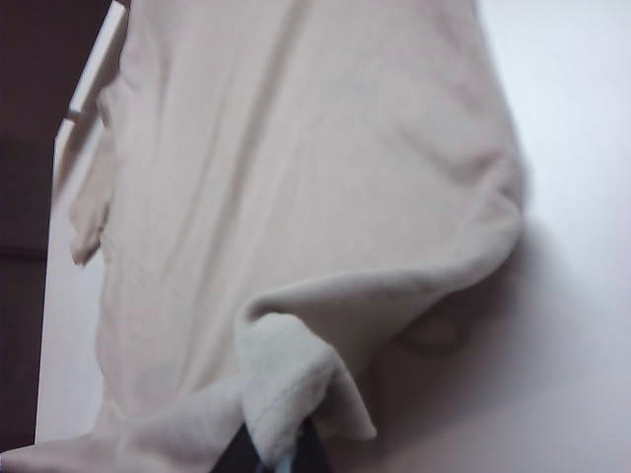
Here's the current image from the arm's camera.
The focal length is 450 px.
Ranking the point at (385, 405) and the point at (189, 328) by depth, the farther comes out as the point at (189, 328).
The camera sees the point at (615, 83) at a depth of 15 cm.
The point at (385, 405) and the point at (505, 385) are 6 cm apart.
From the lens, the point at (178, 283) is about 40 cm away.
